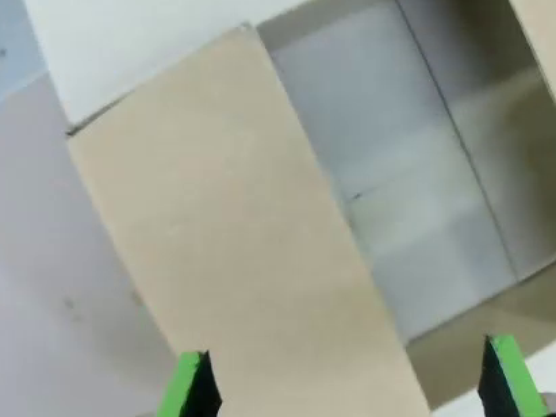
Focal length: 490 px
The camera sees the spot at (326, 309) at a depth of 22.1 centimetres.
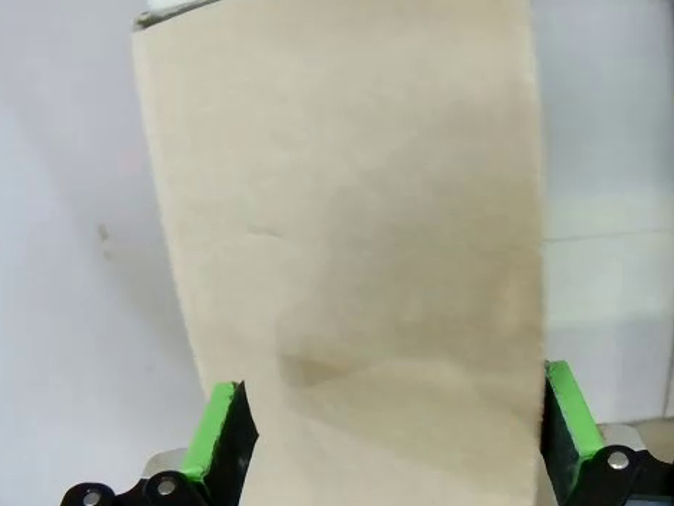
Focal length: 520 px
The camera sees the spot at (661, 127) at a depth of 22.5 centimetres.
